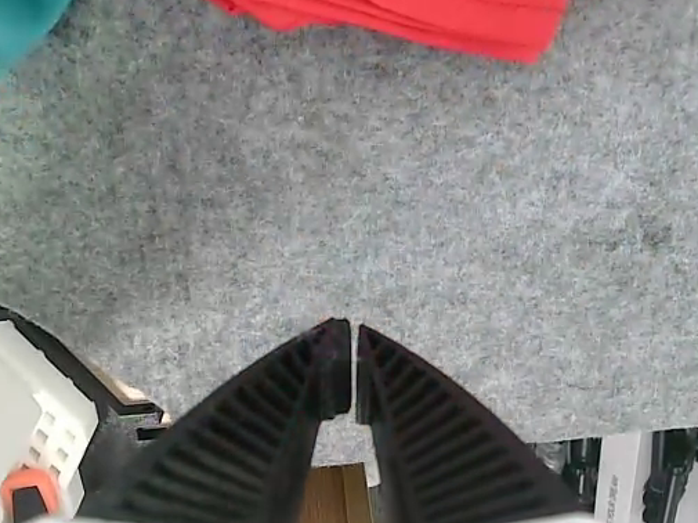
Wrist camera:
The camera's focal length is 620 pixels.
(1) Which one is more in the foreground, point [434, 519] or point [35, 413]? Answer in a sentence.
Solution: Point [434, 519] is in front.
(2) Would you say point [427, 462] is behind point [542, 269], depth-wise, from the camera's view? Return a boolean.
Solution: False
